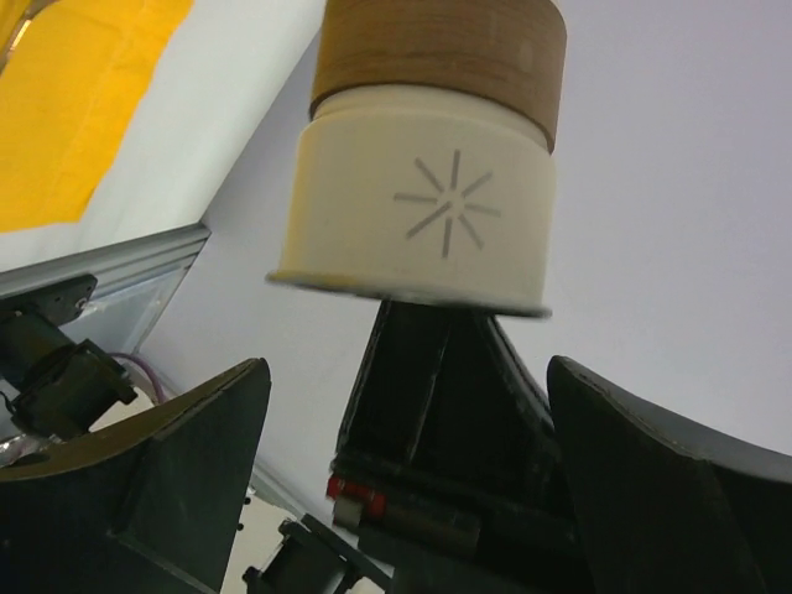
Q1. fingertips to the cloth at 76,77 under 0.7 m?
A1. Yes

